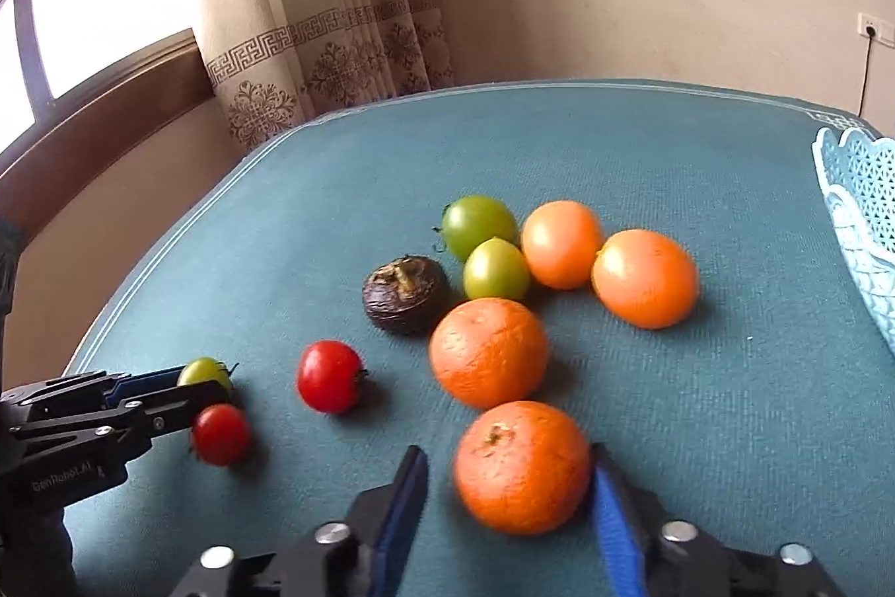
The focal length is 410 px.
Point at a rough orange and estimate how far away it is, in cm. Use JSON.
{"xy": [522, 461], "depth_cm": 10.1}
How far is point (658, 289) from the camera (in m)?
0.139
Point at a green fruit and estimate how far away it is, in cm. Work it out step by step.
Pixel: (497, 270)
Edges: (464, 267), (528, 269)
Size in the image = √((528 - 464)² + (269 - 267)²) = 64 px
Actual size ≈ 2.6 cm
Distance = focal length × actual size / size in the image = 410 × 2.6 / 64 = 16.7 cm
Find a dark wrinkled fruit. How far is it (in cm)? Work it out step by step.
Pixel: (409, 291)
Edges: (367, 316), (447, 280)
Size in the image = √((447 - 367)² + (316 - 280)²) = 88 px
Actual size ≈ 3.8 cm
Distance = focal length × actual size / size in the image = 410 × 3.8 / 88 = 17.7 cm
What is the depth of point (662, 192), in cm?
22.0
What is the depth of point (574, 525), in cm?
11.6
